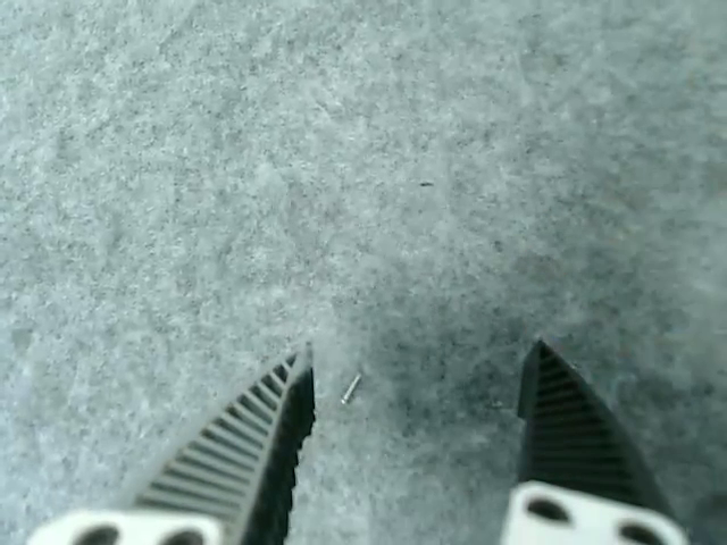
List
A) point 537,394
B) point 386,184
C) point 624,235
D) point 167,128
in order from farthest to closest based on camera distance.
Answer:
point 167,128 → point 386,184 → point 624,235 → point 537,394

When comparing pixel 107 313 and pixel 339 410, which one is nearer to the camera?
pixel 339 410

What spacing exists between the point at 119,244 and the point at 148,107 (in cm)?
5.3

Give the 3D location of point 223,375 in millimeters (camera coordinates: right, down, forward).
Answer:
(-43, 32, 161)

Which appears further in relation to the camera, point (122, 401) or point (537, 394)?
point (122, 401)

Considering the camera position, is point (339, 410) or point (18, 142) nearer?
point (339, 410)

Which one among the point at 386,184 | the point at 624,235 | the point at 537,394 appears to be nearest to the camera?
the point at 537,394

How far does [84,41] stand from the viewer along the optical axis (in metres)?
0.208

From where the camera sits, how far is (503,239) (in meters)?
0.149

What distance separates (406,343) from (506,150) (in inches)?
2.56

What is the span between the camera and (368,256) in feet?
0.517

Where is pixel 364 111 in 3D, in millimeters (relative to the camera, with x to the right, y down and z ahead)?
(1, -53, 169)

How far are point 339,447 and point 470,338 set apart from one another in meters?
0.049

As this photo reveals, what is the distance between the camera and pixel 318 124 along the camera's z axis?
0.172 metres

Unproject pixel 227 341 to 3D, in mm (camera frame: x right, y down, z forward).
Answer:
(-43, 21, 163)

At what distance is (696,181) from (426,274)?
7.7 centimetres

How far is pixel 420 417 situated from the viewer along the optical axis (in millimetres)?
143

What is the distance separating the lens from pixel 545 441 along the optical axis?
9.0 centimetres

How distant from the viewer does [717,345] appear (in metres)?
0.129

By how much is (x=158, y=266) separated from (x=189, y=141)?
46 millimetres

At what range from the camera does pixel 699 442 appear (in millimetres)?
126

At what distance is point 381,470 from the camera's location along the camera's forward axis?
143mm

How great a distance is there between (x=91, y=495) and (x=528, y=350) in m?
0.143
